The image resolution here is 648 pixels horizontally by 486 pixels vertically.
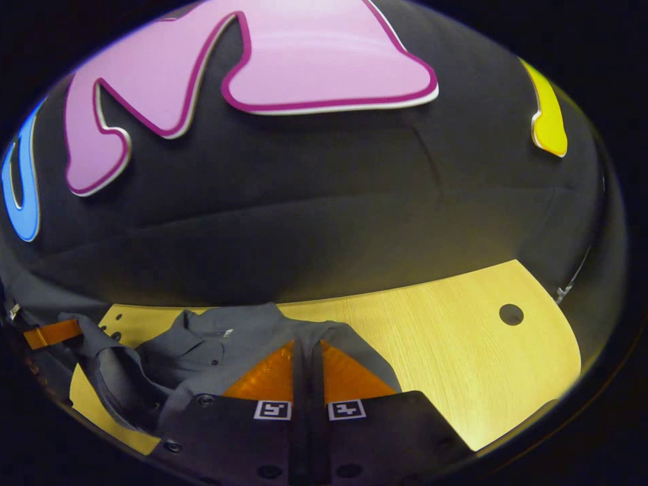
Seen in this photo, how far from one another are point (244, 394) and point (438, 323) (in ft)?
1.029

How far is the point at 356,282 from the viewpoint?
1.044 feet

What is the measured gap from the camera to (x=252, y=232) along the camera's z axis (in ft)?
0.683

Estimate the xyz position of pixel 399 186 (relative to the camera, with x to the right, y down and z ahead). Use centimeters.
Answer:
(7.1, -5.9, 18.7)

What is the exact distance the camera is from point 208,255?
0.227 metres

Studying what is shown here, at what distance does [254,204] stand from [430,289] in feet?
1.100

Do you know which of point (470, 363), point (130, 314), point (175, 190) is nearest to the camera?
point (175, 190)

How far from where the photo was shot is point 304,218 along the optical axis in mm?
204

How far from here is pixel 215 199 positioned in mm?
170

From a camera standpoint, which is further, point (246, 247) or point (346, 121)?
point (246, 247)

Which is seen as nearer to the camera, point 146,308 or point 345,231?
point 345,231

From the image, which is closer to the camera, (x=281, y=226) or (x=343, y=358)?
(x=343, y=358)

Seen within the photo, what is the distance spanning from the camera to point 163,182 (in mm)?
143

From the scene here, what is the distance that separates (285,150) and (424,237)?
0.196 metres

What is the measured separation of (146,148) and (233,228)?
124mm

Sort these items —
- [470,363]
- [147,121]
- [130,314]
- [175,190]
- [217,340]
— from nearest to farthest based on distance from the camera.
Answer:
[147,121]
[175,190]
[470,363]
[217,340]
[130,314]

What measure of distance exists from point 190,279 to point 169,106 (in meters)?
0.257

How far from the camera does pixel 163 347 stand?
10.05 inches

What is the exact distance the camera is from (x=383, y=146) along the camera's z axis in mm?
153

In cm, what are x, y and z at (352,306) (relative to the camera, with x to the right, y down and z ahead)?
(4.9, 12.1, 34.8)

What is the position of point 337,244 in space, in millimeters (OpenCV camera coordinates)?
(16, 2, 241)

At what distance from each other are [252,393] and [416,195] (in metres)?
0.218

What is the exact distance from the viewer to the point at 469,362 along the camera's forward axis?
208mm
